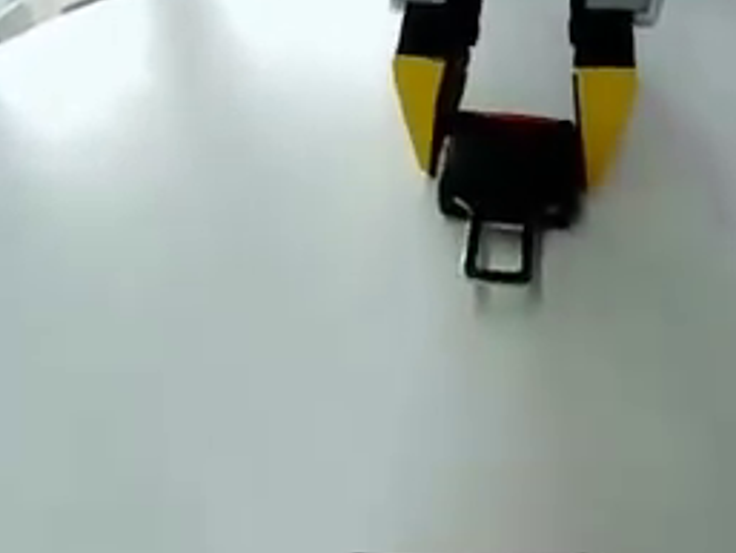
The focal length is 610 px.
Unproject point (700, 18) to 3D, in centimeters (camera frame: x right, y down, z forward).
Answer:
(23.5, -21.9, 39.2)

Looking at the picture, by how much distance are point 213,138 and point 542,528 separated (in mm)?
246

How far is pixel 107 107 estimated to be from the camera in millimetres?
372

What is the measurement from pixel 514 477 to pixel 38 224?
10.29 inches

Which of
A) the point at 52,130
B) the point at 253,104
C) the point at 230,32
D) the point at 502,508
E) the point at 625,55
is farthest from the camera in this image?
the point at 230,32

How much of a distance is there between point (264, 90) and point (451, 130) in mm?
146

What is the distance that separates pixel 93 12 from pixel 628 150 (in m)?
0.642

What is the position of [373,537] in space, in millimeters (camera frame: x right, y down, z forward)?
(1, 64, 141)

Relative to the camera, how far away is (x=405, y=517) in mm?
144

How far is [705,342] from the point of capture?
0.171 meters

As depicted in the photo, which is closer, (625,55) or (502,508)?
(502,508)

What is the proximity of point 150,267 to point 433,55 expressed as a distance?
5.26 inches

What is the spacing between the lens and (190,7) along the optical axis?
0.521 meters

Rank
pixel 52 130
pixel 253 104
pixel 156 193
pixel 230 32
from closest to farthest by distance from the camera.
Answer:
1. pixel 156 193
2. pixel 253 104
3. pixel 52 130
4. pixel 230 32

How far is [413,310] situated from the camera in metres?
0.194

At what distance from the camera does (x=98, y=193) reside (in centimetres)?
28.7

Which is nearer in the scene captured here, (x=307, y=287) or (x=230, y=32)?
(x=307, y=287)

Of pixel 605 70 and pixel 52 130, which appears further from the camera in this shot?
pixel 52 130

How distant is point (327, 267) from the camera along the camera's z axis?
21.5 cm

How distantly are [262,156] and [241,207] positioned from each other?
0.040 meters

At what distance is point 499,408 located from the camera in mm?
163

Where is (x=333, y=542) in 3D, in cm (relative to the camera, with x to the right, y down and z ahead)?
(-1.0, 6.6, 14.1)

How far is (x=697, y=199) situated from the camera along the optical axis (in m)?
0.224
